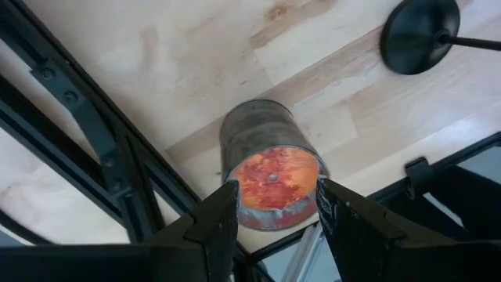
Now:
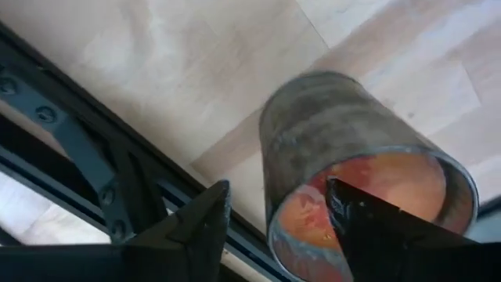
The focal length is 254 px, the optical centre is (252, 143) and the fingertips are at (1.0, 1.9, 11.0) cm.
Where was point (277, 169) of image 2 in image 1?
[233, 153]
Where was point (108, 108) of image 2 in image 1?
[111, 100]
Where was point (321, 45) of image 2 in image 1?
[268, 83]
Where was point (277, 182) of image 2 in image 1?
[232, 159]
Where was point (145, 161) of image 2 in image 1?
[135, 142]
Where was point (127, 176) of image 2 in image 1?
[124, 149]
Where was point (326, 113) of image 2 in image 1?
[263, 125]
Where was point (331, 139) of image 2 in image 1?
[263, 138]
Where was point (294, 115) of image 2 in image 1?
[246, 124]
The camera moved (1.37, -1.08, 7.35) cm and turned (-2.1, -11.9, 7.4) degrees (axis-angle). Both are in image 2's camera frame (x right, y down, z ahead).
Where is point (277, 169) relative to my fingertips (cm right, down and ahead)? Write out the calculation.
Match in image 1: (233, 153)
Lens distortion: small
Corrected for the turn = (233, 153) rotated by (2.1, 11.9, -7.4) degrees = (287, 143)
Shift in y = 143 - 169 = -26 px
Pixels from centre = 143 - 143 = 0 px
Depth = (focal length * move down - pixels from centre * move ahead) / shift = (254 * (-1.08) - 0 * 7.35) / (-26) = (-274.32 - 0) / (-26) = -274.32 / (-26) = 10.6 cm
Right of the camera = (x - centre x) * depth / focal length = (277 - 252) * 10.6 / 254 = 1.0 cm
Down from the camera = (y - centre y) * depth / focal length = (169 - 143) * 10.6 / 254 = 1.1 cm
Offset = (right, down, depth) - fingertips = (1.0, 1.1, 10.6) - (1.0, 1.9, 11.0) = (0.0, -0.8, -0.4) cm
Would closing now pinch that exact spot? yes
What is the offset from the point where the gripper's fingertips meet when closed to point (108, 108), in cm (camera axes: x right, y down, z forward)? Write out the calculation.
Match in image 1: (111, 100)
Lens distortion: small
Corrected for the turn = (111, 100) rotated by (2.1, 11.9, -7.4) degrees = (169, 108)
Shift in x = 169 - 108 = 61 px
Pixels from centre = 169 - 252 = -83 px
Depth = (focal length * move right - pixels from centre * move ahead) / shift = (254 * 1.37 - (-83) * 7.35) / 61 = (347.98 - (-610.05)) / 61 = 958.03 / 61 = 15.7 cm
Right of the camera = (x - centre x) * depth / focal length = (108 - 252) * 15.7 / 254 = -8.9 cm
Down from the camera = (y - centre y) * depth / focal length = (108 - 143) * 15.7 / 254 = -2.2 cm
Offset = (right, down, depth) - fingertips = (-8.9, -2.2, 15.7) - (1.0, 1.9, 11.0) = (-9.9, -4.1, 4.7) cm
Would closing now pinch that exact spot? no
